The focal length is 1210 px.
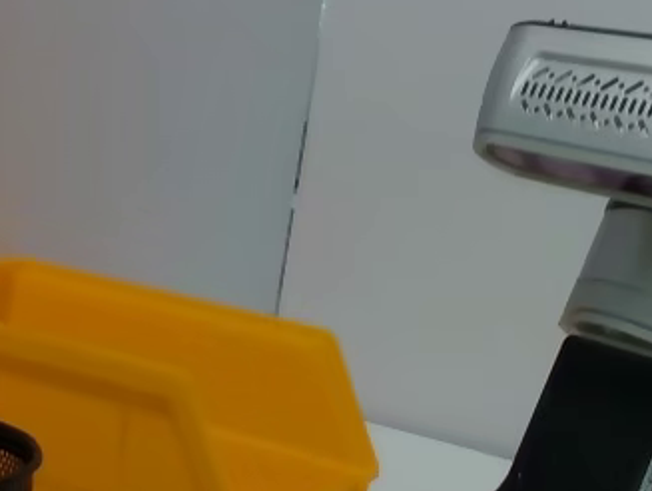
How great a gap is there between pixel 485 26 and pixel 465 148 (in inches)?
3.35

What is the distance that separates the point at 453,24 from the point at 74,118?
0.31 metres

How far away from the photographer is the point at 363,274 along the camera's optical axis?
2.944ft

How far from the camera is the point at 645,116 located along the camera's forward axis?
1.178ft

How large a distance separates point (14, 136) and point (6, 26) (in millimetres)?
55

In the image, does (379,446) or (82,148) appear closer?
(82,148)

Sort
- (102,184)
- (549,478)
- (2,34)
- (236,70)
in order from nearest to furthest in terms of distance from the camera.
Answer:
(549,478), (2,34), (102,184), (236,70)

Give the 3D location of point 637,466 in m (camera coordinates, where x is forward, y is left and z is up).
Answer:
(0.384, -0.100, -0.071)

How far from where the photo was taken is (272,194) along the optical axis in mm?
885

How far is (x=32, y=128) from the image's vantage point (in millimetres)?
637

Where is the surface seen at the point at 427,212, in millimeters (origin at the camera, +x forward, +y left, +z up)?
(876, -73, 24)

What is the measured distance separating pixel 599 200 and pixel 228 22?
276 millimetres

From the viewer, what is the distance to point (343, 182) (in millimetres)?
898

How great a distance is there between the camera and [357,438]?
1.875ft

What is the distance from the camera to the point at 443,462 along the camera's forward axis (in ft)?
2.69

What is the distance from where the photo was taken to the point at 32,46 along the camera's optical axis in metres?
0.62

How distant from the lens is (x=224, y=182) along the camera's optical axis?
0.82 metres

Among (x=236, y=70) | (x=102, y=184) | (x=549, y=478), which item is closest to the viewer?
(x=549, y=478)

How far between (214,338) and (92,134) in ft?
0.52

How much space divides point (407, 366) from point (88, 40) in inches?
13.91

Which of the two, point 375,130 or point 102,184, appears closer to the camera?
point 102,184

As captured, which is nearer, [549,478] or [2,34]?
[549,478]

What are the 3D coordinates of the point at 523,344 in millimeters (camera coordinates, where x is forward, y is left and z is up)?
(856, -141, -70)
